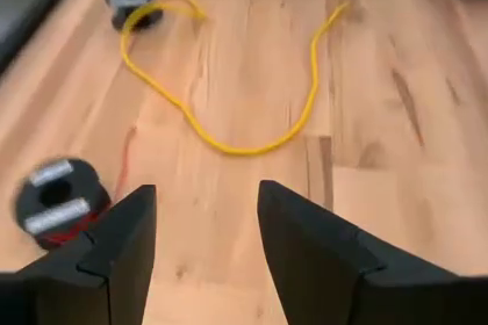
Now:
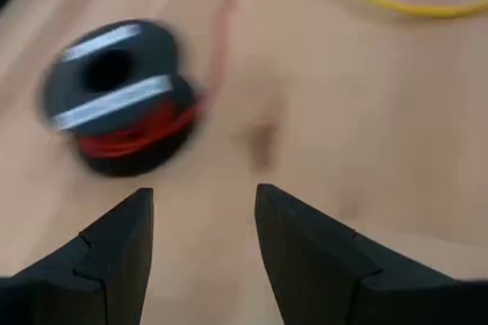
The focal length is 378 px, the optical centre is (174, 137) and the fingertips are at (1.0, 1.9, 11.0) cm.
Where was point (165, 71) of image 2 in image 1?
[90, 194]
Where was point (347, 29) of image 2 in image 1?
[196, 159]
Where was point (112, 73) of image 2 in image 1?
[58, 192]
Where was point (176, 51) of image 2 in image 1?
[95, 182]
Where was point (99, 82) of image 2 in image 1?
[50, 198]
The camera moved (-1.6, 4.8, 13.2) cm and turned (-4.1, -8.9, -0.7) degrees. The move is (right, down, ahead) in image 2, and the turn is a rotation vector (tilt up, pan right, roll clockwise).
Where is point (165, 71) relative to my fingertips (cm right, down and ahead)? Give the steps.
Match in image 1: (90, 194)
Lens distortion: small
With the camera's turn undone = (90, 194) rotated by (4.1, 8.9, 0.7) degrees = (150, 165)
Disparity in y = 165 − 71 = 94 px
Pixels from centre = 165 − 137 = 28 px
Depth = (focal length × move down − pixels from centre × move ahead) ÷ disparity = (378 × 4.8 − 28 × 13.2) ÷ 94 = (1814.4 − 369.6) ÷ 94 = 1444.8 ÷ 94 = 15.4 cm
Right of the camera = (x − centre x) × depth ÷ focal length = (165 − 174) × 15.4 ÷ 378 = -0.4 cm
Down from the camera = (y − centre y) × depth ÷ focal length = (71 − 137) × 15.4 ÷ 378 = -2.7 cm
Offset = (right, down, depth) − fingertips = (-0.4, -2.7, 15.4) − (1.0, 1.9, 11.0) = (-1.4, -4.6, 4.4) cm
Between the fingers? no
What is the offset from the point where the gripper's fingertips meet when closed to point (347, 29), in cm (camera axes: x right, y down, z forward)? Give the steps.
Match in image 1: (196, 159)
Lens distortion: small
With the camera's turn undone = (196, 159) rotated by (4.1, 8.9, 0.7) degrees = (256, 133)
Disparity in y = 133 − 29 = 104 px
Pixels from centre = 133 − 137 = -4 px
Depth = (focal length × move down − pixels from centre × move ahead) ÷ disparity = (378 × 4.8 − (-4) × 13.2) ÷ 104 = (1814.4 − (-52.8)) ÷ 104 = 1867.2 ÷ 104 = 18.0 cm
Right of the camera = (x − centre x) × depth ÷ focal length = (347 − 174) × 18.0 ÷ 378 = 8.2 cm
Down from the camera = (y − centre y) × depth ÷ focal length = (29 − 137) × 18.0 ÷ 378 = -5.1 cm
Offset = (right, down, depth) − fingertips = (8.2, -5.1, 18.0) − (1.0, 1.9, 11.0) = (7.2, -7.0, 7.0) cm
Between the fingers? no
